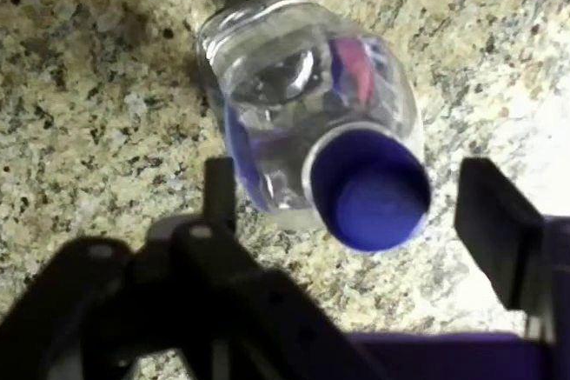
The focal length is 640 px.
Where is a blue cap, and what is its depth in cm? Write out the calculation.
Location: (368, 178)
Edges: (337, 136), (402, 241)
Size in pixels = √((402 − 337)² + (241 − 136)²) = 123 px
Real size ≈ 3.3 cm
Distance from the camera = focal length × real size ÷ size in pixels = 640 × 3.3 ÷ 123 = 17.2 cm
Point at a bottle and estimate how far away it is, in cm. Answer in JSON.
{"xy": [307, 87], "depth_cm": 20.3}
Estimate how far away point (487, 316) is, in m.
0.411
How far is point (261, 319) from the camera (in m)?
0.091
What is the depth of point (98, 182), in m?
0.344
